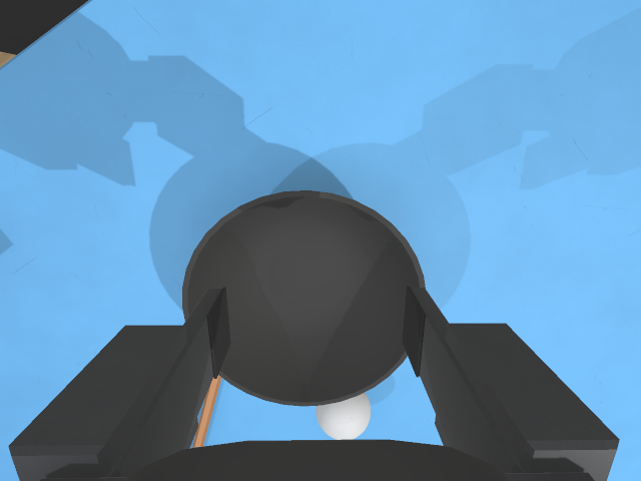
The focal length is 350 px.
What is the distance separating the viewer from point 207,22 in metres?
0.190

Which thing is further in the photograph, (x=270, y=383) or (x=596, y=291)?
(x=596, y=291)

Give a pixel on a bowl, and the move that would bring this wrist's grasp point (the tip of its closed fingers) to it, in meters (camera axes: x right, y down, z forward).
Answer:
[306, 296], offset (-0.008, 0.011, 0.112)

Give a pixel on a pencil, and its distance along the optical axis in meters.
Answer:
(206,413), 0.270 meters

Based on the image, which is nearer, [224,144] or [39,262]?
[224,144]

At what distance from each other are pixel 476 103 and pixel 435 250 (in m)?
0.093

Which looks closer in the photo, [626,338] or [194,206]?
[194,206]

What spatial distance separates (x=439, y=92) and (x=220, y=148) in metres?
0.133

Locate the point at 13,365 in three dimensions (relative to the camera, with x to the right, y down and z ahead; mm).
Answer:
(-229, 93, 262)

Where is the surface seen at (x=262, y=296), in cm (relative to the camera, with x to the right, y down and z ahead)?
(-3.9, 3.8, 24.0)

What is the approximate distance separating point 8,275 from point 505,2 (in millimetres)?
349

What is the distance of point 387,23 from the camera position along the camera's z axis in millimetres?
192

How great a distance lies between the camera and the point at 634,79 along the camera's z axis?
0.203 metres

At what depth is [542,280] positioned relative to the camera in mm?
245

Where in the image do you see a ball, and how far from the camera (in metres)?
(345,417), 0.235 metres

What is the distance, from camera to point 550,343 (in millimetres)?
263

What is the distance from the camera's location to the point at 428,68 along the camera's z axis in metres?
0.200

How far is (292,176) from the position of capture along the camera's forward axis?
21.9 cm

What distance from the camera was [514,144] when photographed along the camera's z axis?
8.44 inches

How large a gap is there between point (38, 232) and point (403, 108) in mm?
244
